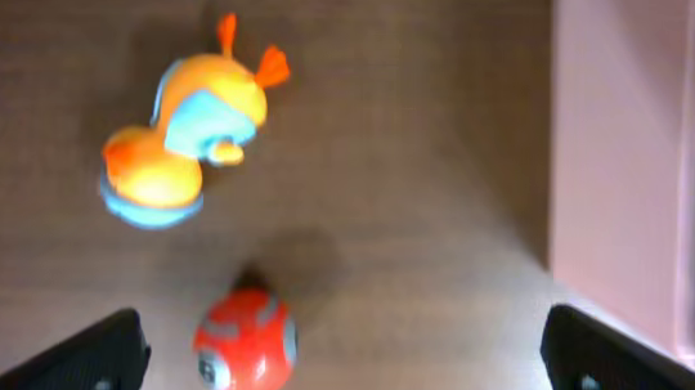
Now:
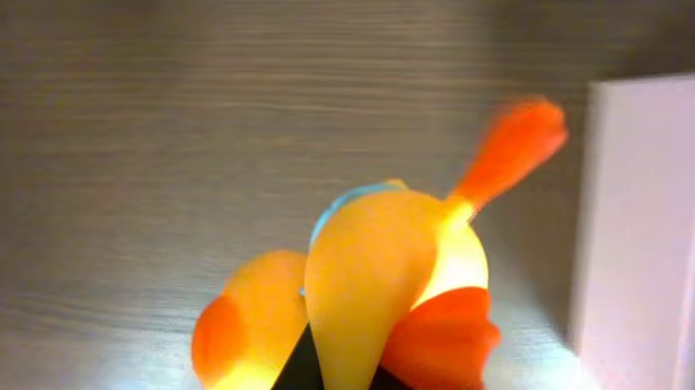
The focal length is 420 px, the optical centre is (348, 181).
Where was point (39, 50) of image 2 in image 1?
out of view
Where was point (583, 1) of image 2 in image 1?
out of view
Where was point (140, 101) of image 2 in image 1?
[74, 7]
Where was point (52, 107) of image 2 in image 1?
out of view
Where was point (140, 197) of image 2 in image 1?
[71, 123]
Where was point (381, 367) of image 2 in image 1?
on the gripper
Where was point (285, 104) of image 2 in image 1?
[245, 11]
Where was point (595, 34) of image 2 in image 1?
out of view
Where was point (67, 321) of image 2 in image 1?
out of view
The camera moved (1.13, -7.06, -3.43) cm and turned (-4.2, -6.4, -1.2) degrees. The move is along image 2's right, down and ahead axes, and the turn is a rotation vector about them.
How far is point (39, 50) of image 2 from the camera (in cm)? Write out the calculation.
In image 1: out of view, so can't triangulate
Depth by eye ≈ 29.6 cm
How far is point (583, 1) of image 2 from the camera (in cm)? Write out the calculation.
In image 1: out of view, so can't triangulate
Depth by eye ≈ 25.3 cm
